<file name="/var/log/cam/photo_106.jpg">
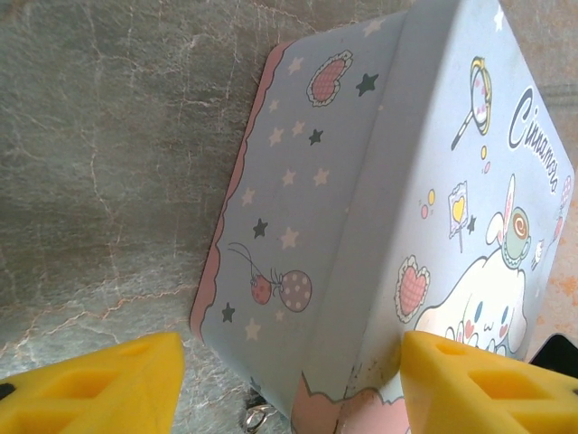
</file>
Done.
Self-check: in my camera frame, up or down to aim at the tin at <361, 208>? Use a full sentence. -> To face the tin at <361, 208> head-on, the arm should shift in its camera frame up.
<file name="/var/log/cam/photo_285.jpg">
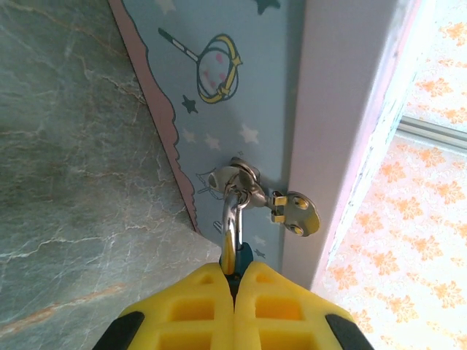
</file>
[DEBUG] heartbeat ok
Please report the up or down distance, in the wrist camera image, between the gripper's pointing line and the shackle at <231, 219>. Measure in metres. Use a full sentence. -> In the gripper frame, the vertical correction needed to align with the shackle at <231, 219> is 0.023 m up.
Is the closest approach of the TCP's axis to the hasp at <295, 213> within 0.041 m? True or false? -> true
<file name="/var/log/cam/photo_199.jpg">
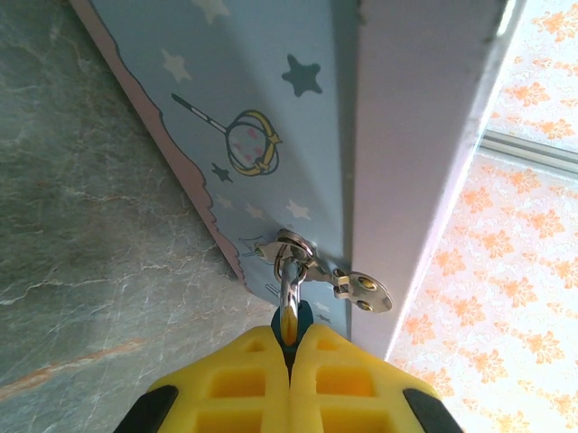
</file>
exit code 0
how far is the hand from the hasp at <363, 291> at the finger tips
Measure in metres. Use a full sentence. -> From the fingertips, the distance to the hasp at <363, 291> comes to 0.026 m.
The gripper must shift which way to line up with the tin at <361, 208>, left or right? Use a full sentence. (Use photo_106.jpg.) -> Compared with the jaws, the tin at <361, 208> is off to the right.
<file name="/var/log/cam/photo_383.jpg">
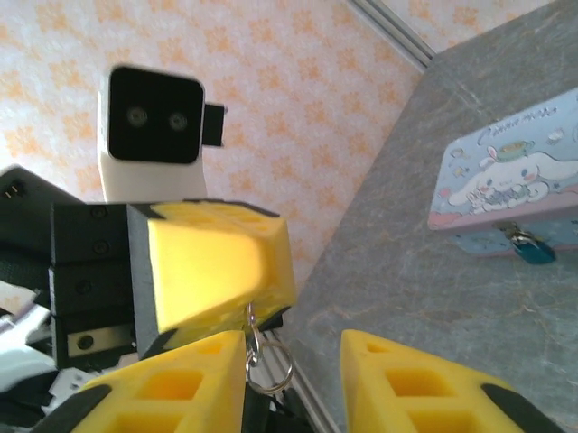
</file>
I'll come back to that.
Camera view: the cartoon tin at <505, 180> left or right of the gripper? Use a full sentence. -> Relative to the end effector, the cartoon tin at <505, 180> falls on the right.
